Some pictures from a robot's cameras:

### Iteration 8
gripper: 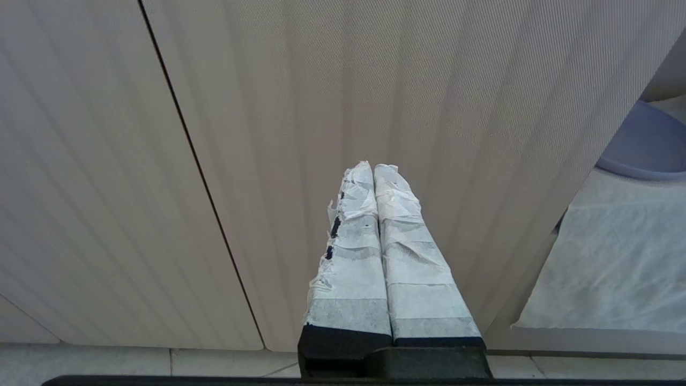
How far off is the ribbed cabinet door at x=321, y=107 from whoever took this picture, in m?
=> Around 0.307 meters
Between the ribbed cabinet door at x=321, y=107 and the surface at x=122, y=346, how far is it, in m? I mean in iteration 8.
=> Around 0.741 meters

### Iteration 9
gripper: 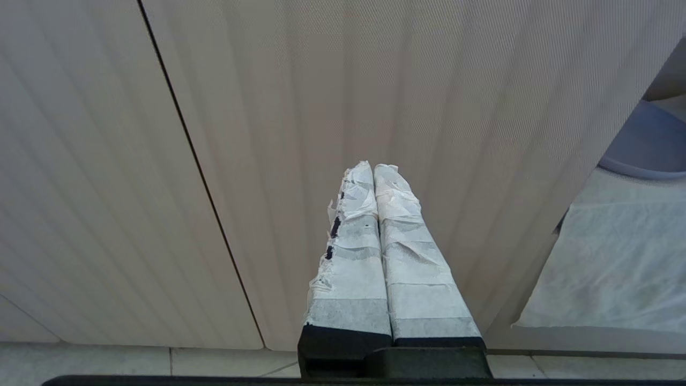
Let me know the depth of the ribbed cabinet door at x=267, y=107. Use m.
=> Around 0.307 meters

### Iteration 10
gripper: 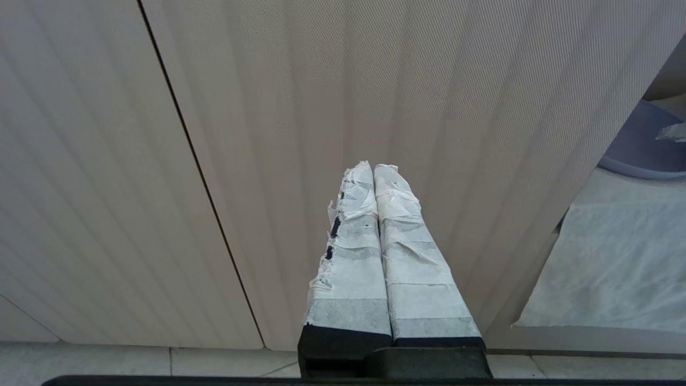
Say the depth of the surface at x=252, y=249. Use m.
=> Around 0.451 meters
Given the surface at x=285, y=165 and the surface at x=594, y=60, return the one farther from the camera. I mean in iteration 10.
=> The surface at x=285, y=165
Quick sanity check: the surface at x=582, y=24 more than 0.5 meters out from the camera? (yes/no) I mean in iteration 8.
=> No

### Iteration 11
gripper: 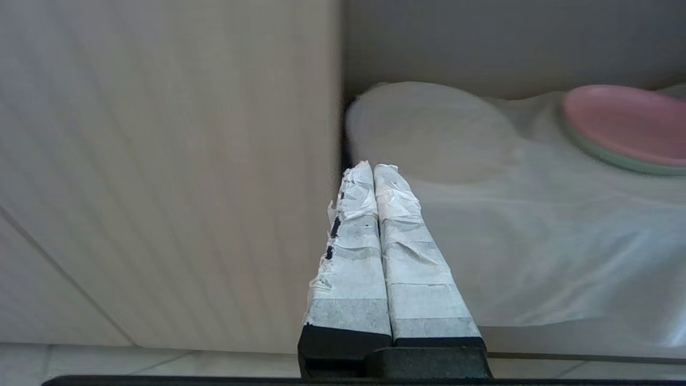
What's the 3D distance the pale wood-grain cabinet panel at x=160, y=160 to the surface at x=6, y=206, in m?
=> Around 0.225 meters
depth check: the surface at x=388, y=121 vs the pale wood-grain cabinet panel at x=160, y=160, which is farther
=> The surface at x=388, y=121
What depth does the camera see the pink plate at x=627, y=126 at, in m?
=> Around 0.510 meters
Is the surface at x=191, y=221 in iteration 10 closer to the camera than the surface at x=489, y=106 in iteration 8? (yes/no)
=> No
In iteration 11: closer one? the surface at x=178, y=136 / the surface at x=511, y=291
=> The surface at x=178, y=136

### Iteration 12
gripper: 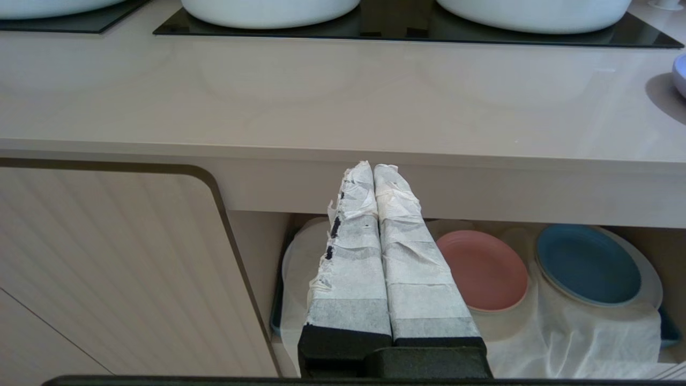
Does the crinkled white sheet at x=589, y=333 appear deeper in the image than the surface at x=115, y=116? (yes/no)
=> Yes
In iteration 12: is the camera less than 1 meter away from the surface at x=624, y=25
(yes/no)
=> Yes
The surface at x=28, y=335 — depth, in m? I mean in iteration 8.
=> Around 0.681 meters
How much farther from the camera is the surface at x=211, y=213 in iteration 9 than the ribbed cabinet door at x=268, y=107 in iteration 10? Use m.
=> 0.098 meters
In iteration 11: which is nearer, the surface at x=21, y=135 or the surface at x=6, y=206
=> The surface at x=21, y=135
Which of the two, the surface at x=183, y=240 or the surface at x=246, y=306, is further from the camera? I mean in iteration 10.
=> The surface at x=246, y=306
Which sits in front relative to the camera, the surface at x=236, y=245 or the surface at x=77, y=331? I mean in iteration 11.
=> The surface at x=236, y=245
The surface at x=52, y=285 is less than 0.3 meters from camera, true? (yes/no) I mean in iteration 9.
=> No
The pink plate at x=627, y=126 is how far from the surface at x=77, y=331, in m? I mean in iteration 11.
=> Around 1.002 meters
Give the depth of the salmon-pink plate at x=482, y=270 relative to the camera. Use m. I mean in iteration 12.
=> Around 0.732 meters
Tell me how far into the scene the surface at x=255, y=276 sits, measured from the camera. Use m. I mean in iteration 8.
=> Around 0.495 meters
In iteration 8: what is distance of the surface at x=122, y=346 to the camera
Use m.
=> Around 0.735 meters
